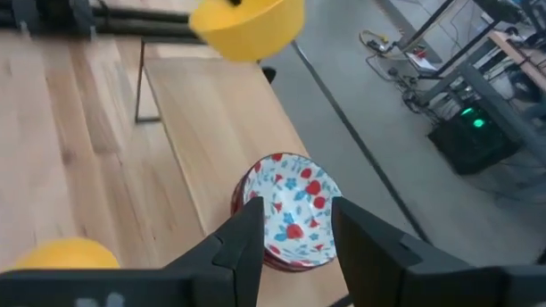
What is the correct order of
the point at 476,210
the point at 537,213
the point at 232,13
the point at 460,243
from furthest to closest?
the point at 537,213, the point at 476,210, the point at 460,243, the point at 232,13

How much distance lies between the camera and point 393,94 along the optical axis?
2.840m

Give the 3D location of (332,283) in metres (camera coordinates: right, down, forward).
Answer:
(0.073, 0.159, 0.352)

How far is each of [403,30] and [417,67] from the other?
96.5 cm

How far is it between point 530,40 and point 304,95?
1.957 m

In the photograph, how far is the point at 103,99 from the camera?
522 millimetres

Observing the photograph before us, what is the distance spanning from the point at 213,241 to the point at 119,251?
40.6 cm

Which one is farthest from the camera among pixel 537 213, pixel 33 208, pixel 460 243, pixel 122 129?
pixel 537 213

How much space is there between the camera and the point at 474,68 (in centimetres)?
249.9

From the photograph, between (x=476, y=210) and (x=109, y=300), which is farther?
(x=476, y=210)

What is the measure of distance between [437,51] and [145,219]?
3.604m

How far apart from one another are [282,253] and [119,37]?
1.968ft

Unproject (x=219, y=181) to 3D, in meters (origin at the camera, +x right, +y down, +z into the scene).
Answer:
(-0.067, 0.035, 0.363)

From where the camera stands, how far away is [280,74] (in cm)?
230.1

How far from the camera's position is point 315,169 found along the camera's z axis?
329 mm

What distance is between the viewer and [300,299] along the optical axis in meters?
0.327

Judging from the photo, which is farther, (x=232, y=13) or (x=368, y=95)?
(x=368, y=95)

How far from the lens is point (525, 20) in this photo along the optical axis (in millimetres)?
2437

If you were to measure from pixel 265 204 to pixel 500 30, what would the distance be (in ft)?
9.753

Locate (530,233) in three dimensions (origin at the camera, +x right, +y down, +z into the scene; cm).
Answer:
(221.0, 68.5, 246.9)

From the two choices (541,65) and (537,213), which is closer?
(541,65)

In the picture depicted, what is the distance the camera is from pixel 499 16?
2.518 metres

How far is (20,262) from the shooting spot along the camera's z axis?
0.316 m
